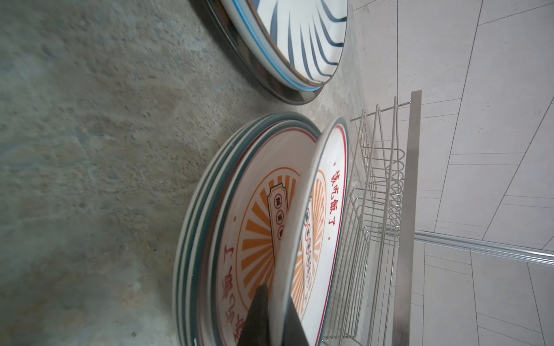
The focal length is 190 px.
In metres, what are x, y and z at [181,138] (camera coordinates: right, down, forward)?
(-0.050, -0.025, 0.112)

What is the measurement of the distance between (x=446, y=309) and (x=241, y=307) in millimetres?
895

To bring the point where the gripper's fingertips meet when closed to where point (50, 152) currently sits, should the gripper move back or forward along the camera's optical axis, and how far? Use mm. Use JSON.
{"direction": "back", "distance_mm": 22}

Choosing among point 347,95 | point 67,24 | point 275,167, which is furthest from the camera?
point 347,95

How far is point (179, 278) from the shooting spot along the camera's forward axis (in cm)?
8.5

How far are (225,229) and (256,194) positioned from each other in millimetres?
36

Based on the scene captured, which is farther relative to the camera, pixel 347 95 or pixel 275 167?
pixel 347 95

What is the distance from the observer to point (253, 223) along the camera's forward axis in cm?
12.8

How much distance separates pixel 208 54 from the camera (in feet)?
0.406

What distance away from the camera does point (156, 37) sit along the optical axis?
0.099 meters

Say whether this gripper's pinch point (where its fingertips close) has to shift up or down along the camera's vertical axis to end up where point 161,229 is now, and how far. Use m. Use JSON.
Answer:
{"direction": "up", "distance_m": 0.028}

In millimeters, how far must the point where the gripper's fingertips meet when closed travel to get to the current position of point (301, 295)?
89

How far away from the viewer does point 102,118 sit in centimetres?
8.4

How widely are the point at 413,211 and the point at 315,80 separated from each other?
0.184m

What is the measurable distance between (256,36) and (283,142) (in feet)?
0.202

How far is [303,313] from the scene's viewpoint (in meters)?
0.168

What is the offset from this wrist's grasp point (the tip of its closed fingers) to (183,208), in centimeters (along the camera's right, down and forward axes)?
(-5.0, -3.8, 2.1)

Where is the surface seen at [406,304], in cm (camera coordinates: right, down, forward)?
(14.1, 11.3, 19.4)

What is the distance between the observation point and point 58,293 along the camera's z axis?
7.5cm

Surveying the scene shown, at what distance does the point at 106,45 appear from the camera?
0.274 feet

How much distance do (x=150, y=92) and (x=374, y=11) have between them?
0.504m

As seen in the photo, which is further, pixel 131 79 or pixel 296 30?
pixel 296 30

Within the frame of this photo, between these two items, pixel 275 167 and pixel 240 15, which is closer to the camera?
pixel 240 15

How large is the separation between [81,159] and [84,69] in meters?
0.034

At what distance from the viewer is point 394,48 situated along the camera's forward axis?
1.403 ft

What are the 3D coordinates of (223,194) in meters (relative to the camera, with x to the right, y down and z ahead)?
(-0.021, 0.005, 0.094)

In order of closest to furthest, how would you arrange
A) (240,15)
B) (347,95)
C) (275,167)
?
(240,15)
(275,167)
(347,95)
